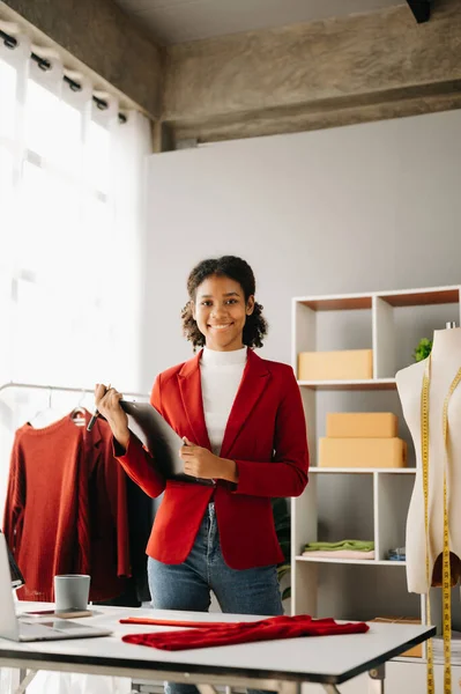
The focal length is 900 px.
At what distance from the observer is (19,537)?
3.60 m

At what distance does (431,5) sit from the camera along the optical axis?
14.9ft

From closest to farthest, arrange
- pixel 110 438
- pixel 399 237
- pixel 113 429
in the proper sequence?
1. pixel 113 429
2. pixel 110 438
3. pixel 399 237

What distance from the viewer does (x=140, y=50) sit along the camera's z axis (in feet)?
16.4

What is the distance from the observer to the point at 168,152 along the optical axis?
5078 millimetres

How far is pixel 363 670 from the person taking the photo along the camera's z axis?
1448 mm

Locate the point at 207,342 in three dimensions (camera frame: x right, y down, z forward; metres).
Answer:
(-0.07, -0.01, 2.56)

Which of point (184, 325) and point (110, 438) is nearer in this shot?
point (184, 325)

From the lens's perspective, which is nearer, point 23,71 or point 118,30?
point 23,71

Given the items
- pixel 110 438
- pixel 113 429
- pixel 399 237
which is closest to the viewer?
pixel 113 429

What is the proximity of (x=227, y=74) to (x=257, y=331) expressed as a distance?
9.14 feet

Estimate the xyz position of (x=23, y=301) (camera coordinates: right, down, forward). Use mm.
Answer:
(-931, -206, 4051)

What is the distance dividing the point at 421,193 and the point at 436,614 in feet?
6.51

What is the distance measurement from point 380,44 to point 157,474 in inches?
122

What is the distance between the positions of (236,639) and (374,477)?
7.74 feet

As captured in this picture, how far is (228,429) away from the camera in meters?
2.36

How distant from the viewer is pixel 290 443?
7.91ft

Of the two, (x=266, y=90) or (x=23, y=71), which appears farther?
(x=266, y=90)

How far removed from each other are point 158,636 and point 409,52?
3.72 meters

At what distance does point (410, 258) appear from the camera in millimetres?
4402

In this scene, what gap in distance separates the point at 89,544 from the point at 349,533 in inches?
53.9

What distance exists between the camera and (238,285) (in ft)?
8.31

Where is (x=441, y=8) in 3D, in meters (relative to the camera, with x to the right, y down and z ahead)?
(1.06, -1.70, 4.52)
